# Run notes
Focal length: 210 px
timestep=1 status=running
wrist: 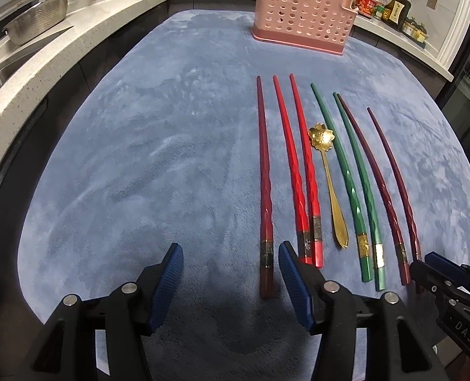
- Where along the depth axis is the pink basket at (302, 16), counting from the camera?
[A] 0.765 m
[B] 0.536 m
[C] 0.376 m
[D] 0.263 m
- D
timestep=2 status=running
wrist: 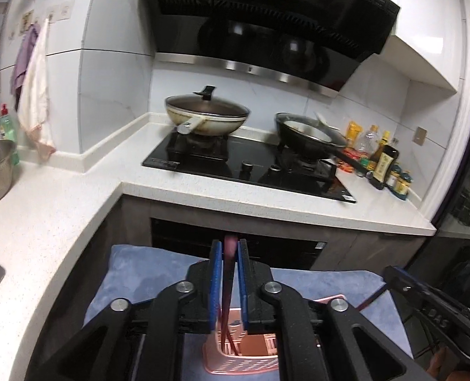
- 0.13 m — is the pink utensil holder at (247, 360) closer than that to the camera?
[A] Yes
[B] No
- B
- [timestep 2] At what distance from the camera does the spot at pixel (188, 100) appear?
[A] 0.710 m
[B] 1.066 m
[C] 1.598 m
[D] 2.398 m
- A
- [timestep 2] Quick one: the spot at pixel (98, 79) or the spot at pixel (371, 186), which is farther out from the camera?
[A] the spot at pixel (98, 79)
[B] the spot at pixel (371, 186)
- B
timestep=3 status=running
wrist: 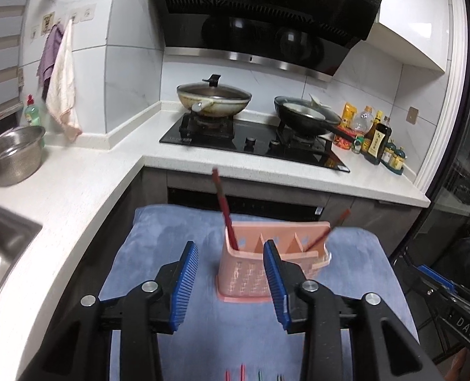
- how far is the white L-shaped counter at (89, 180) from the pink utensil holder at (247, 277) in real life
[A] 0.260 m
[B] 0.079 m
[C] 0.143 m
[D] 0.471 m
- D
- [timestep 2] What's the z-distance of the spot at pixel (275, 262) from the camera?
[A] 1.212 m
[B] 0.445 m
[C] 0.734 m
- C
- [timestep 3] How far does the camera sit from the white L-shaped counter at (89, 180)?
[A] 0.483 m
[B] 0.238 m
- A
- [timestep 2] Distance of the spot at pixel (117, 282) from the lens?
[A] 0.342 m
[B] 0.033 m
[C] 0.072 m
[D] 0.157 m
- A
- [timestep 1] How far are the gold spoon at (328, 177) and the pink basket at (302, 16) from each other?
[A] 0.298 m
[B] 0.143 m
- A
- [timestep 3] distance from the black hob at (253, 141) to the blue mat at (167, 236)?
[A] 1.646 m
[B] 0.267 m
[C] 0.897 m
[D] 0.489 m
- D
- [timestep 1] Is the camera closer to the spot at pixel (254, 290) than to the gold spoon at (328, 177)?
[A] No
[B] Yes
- B
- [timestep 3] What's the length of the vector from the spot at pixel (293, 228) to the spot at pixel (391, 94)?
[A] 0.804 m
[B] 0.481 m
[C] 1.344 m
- C
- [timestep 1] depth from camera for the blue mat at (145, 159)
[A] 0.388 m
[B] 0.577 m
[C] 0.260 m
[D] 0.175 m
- D
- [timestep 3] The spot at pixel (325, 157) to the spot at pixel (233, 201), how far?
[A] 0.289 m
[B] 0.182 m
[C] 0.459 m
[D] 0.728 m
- C
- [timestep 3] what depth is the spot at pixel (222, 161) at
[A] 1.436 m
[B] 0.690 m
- B
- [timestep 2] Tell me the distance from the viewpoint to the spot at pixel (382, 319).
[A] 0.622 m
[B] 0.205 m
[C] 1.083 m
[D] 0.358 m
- D
